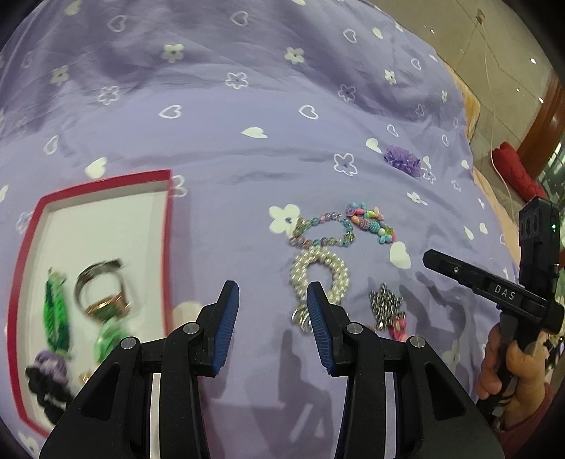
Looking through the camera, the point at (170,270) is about 7.0 in away.
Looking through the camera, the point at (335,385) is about 5.6 in away.
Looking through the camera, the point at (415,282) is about 8.5 in away.
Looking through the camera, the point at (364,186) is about 11.4 in away.
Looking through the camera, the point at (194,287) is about 6.9 in away.
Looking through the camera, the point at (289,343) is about 6.4 in away.
